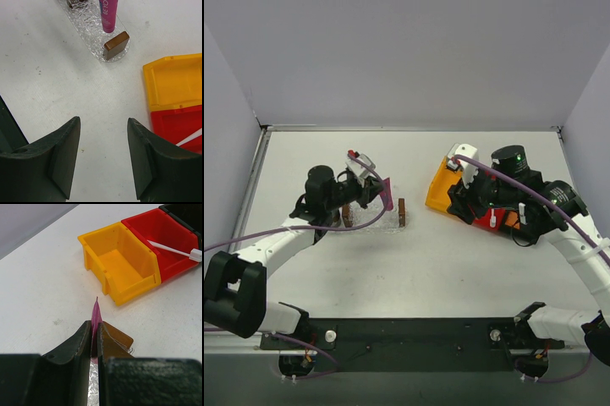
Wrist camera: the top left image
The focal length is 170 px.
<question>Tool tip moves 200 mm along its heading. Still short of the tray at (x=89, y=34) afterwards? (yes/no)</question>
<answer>yes</answer>
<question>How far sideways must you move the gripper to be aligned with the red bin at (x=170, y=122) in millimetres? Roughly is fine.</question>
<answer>right by 173 mm</answer>
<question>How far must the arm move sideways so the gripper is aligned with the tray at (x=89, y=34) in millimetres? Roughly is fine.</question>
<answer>left by 42 mm</answer>
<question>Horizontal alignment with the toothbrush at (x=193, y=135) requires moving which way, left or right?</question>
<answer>right</answer>
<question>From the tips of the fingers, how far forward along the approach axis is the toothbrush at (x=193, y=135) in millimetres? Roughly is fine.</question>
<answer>119 mm</answer>
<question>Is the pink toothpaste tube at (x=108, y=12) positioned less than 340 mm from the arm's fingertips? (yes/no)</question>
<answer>yes</answer>
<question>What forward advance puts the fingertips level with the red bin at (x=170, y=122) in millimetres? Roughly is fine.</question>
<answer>156 mm</answer>
